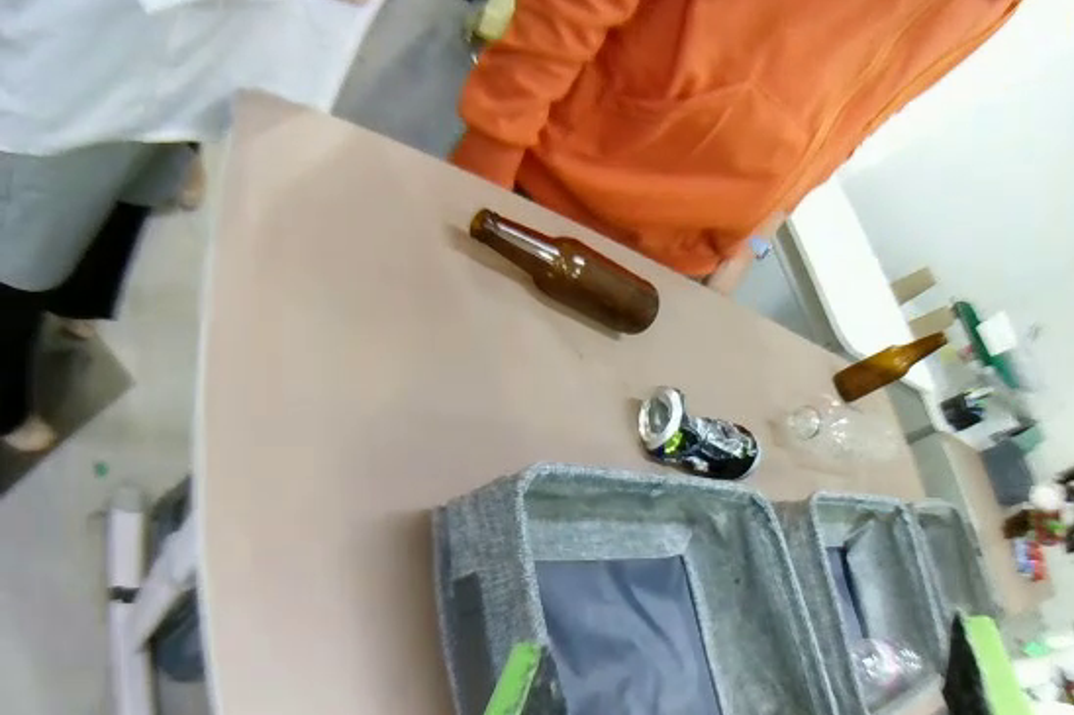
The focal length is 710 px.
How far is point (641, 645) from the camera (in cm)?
50.5
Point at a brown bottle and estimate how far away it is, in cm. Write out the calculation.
Pixel: (577, 275)
Edges: (548, 295), (580, 241)
Apparent size = sqrt((580 - 548)^2 + (295 - 241)^2) = 63 px
True size: about 5.3 cm
Depth = focal length * true size / apparent size = 710 * 5.3 / 63 = 59.7 cm
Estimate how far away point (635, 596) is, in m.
0.521
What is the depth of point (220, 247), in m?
0.378
